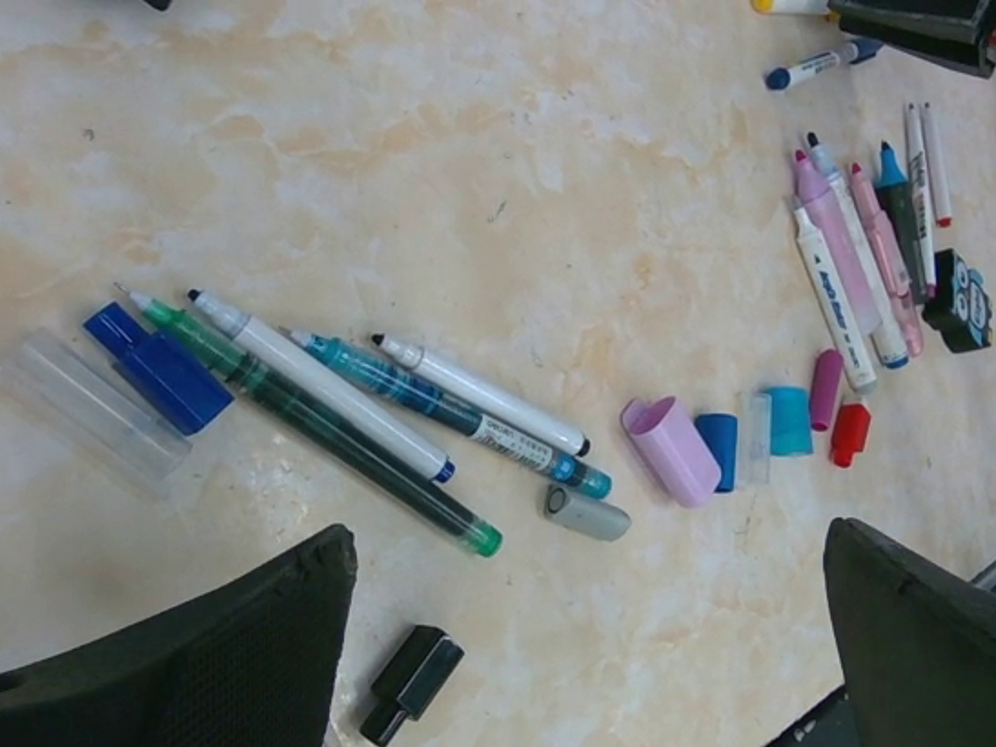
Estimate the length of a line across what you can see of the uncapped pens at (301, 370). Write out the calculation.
Real size ≈ 8.5 cm
Endpoints: (191, 291), (452, 477)
Size in the image = sqrt((452 - 191)^2 + (477 - 291)^2) = 320 px
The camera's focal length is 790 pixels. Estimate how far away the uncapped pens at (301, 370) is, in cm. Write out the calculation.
Depth = focal length * real size / size in the image = 790 * 8.5 / 320 = 21.0 cm
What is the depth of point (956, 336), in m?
0.516
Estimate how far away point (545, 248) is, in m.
0.281
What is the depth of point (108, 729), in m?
0.071
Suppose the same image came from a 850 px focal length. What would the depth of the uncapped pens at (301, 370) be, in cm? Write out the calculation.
Depth = focal length * real size / size in the image = 850 * 8.5 / 320 = 22.6 cm
